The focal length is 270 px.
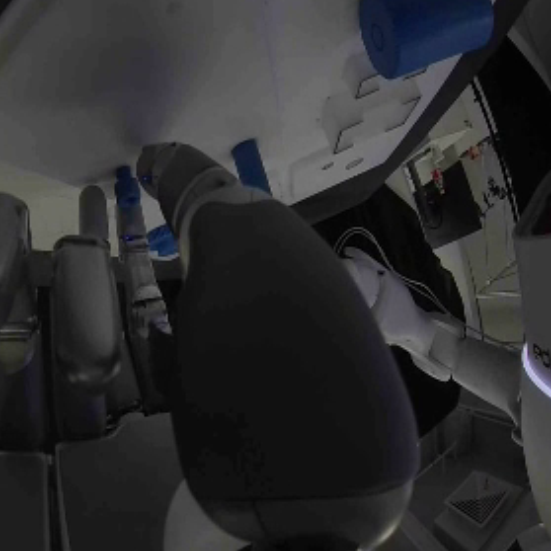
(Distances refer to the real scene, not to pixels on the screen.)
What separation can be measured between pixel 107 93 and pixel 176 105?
3.0 centimetres

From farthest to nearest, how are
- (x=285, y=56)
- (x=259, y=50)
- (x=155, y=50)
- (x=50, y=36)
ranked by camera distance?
(x=285, y=56) > (x=259, y=50) > (x=155, y=50) > (x=50, y=36)

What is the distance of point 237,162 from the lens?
15.0 cm

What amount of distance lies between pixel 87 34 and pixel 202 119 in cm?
6.6

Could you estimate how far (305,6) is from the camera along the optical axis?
0.089 meters

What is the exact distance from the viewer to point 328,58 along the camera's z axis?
12.7 centimetres

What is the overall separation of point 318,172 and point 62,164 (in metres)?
0.256

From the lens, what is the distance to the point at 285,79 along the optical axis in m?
0.130

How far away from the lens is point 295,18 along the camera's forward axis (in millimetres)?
93

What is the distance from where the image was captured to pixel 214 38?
0.234 feet

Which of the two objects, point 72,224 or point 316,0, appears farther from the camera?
point 72,224

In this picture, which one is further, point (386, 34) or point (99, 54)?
point (386, 34)

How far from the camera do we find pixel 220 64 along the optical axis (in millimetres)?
84

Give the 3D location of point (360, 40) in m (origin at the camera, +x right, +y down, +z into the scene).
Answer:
(0.053, -0.097, 0.122)

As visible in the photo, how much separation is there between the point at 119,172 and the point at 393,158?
0.426 m

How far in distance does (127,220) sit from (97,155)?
0.035m

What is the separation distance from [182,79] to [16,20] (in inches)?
2.30

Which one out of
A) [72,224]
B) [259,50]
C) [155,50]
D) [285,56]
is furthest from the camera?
[72,224]

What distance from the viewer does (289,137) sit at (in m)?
0.199

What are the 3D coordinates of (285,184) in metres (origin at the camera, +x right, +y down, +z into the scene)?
(0.013, -0.082, 0.299)

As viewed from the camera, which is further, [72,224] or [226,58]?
[72,224]

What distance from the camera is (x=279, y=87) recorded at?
0.135 meters

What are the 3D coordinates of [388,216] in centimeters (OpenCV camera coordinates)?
(62.7, -24.5, 142.5)
